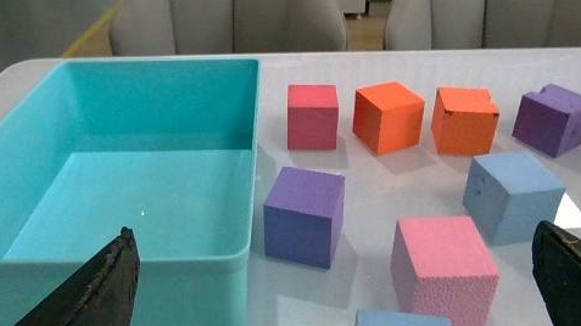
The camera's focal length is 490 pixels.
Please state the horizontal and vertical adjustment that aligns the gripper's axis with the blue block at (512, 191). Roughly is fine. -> It's 192 mm right and 186 mm down in the gripper's frame.
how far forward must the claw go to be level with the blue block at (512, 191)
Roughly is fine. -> The blue block at (512, 191): 251 mm.
